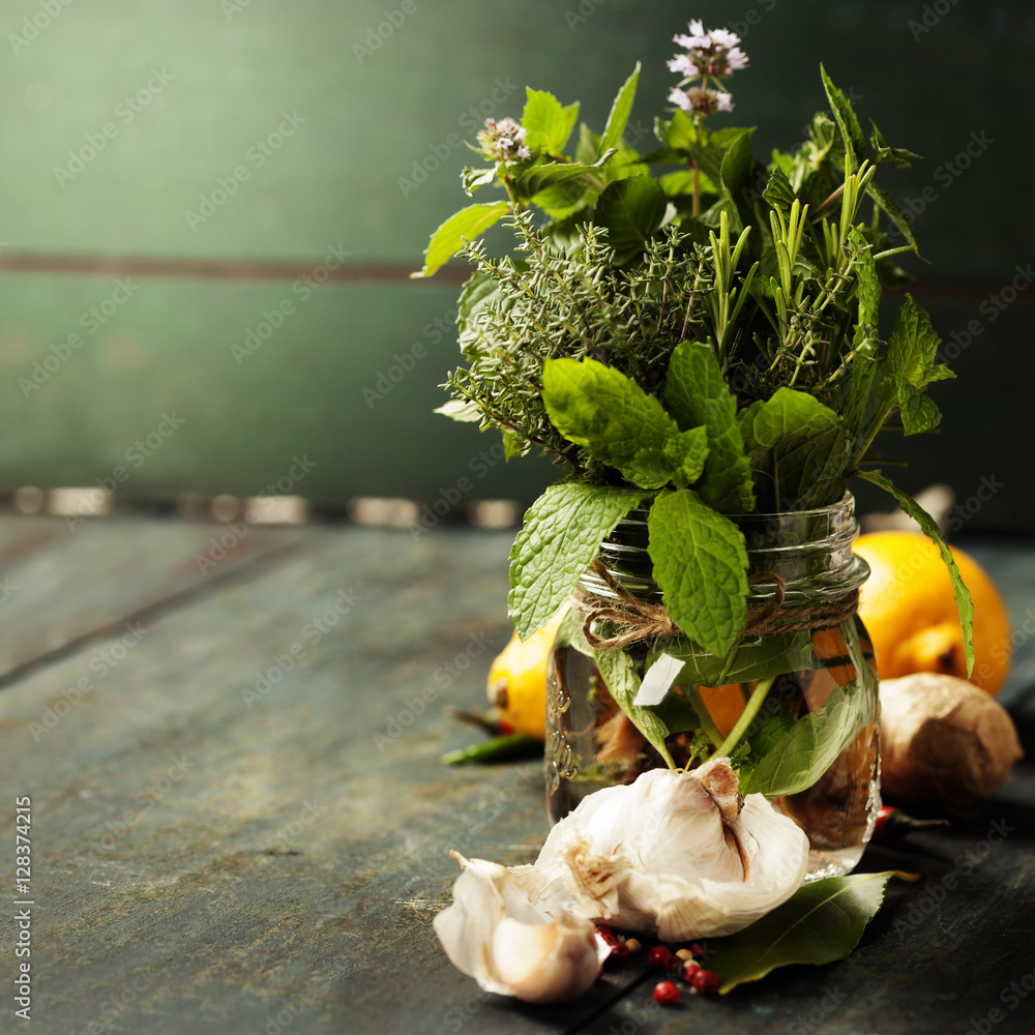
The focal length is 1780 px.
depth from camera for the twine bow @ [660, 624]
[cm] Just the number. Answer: 39.8
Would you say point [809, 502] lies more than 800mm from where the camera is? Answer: no
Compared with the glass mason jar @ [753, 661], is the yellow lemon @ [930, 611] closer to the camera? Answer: no
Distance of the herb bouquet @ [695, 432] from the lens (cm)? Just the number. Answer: 37.3
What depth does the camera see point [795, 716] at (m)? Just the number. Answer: 0.405
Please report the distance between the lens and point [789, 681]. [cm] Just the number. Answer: 40.5
